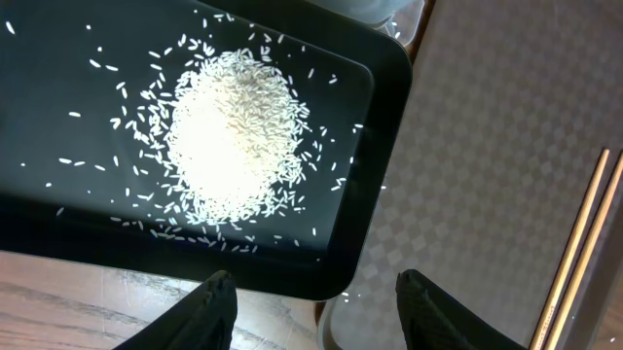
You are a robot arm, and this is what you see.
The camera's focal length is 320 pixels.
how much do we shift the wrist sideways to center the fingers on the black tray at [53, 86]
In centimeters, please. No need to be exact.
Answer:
left by 17
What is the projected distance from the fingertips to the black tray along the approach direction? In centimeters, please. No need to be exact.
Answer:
13
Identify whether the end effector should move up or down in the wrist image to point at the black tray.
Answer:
up
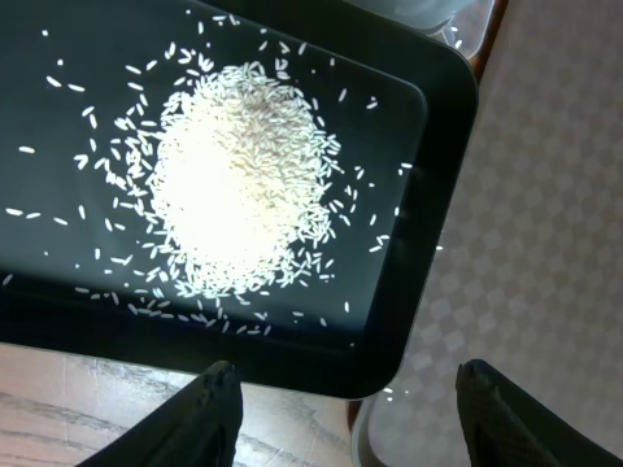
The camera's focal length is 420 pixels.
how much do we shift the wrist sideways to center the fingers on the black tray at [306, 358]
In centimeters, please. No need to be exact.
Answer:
left by 2
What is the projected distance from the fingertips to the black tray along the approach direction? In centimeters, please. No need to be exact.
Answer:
12
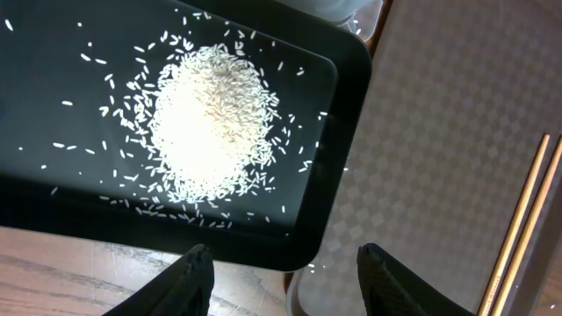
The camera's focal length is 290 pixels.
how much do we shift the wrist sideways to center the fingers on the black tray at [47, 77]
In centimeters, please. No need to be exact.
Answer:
left by 17
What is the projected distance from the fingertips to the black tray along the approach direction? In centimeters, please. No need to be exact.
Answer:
13
